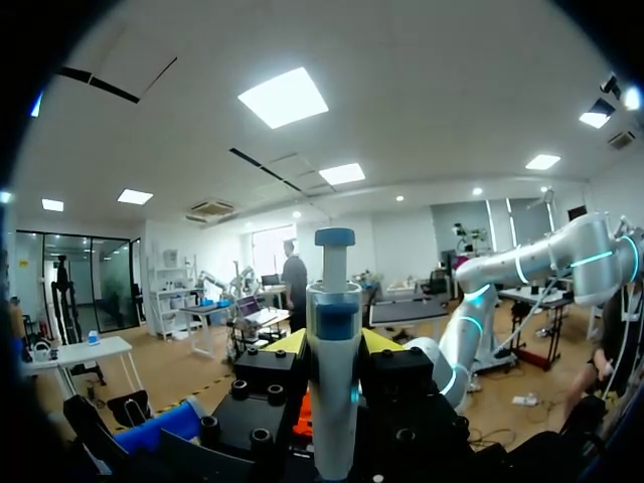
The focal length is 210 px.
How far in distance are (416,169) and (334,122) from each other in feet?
5.97

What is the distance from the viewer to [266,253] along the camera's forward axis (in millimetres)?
5984

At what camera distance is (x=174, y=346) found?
2.75 meters

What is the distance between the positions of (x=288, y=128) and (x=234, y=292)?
2348 mm

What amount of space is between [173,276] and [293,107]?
4243 millimetres

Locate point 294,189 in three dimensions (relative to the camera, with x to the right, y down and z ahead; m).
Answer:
(-0.676, -1.097, 3.608)

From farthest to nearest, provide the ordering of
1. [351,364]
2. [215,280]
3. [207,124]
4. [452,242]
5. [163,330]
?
1. [452,242]
2. [163,330]
3. [215,280]
4. [207,124]
5. [351,364]

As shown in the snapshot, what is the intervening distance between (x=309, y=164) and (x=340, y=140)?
2.203 feet

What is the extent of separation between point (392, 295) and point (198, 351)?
10.680 ft

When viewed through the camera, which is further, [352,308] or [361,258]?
[361,258]

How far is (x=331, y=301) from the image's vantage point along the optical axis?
8.5 centimetres

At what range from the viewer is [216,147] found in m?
1.91

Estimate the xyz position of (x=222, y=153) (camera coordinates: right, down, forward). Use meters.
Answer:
(-1.276, -1.146, 2.054)

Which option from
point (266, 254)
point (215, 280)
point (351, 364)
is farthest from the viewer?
point (266, 254)

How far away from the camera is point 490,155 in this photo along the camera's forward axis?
2.36 m

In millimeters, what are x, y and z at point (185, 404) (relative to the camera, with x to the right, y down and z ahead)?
(-284, 293, 258)

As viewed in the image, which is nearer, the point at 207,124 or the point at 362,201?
the point at 207,124

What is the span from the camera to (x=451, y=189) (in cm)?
376.7

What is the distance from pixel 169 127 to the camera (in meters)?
1.30

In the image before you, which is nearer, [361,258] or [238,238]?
[361,258]

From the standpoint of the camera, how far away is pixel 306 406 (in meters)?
0.58

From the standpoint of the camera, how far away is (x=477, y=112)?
4.864 feet

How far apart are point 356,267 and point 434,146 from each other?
349.4cm
